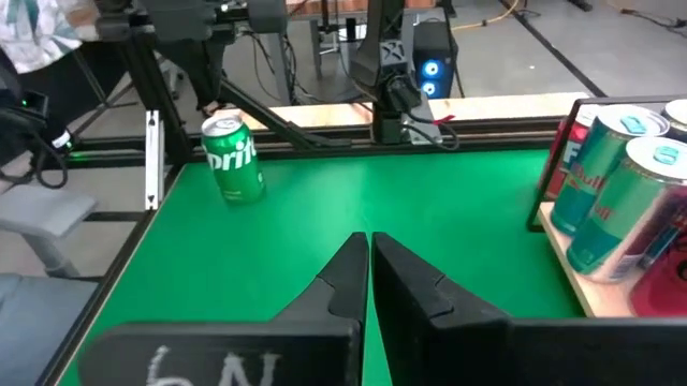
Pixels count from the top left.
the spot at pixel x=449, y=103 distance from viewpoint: 67.6 cm
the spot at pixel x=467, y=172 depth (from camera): 53.0 cm
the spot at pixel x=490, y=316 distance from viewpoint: 5.8 cm
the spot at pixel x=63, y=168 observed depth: 62.1 cm
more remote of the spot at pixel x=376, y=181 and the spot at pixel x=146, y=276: The spot at pixel x=376, y=181
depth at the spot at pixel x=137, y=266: 44.4 cm
